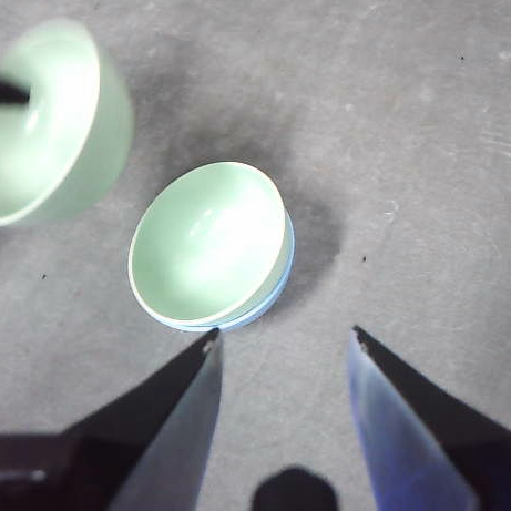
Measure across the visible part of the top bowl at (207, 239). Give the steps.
Actual size ≈ 13.5 cm
Edge pixels: (150, 313), (265, 175)
Apparent size = √((265 - 150)² + (313 - 175)²) = 180 px
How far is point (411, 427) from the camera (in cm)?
8.6
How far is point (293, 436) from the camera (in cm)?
37.8
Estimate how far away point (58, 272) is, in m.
0.478
